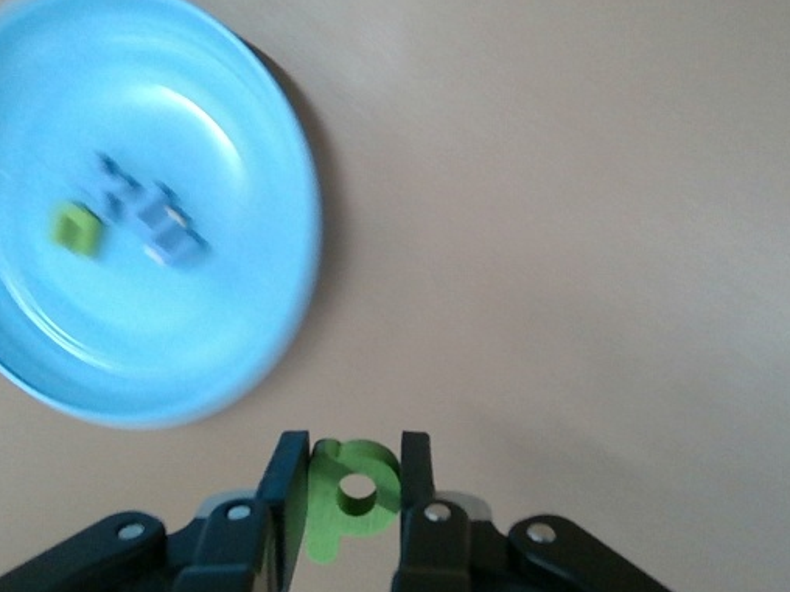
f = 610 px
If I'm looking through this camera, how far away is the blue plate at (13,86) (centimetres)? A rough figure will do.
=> Depth: 28 cm.
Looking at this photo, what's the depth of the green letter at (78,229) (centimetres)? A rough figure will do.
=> It's about 29 cm away.
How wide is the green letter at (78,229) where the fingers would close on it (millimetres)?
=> roughly 26 mm
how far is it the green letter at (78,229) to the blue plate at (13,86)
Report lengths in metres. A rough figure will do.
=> About 0.07 m.
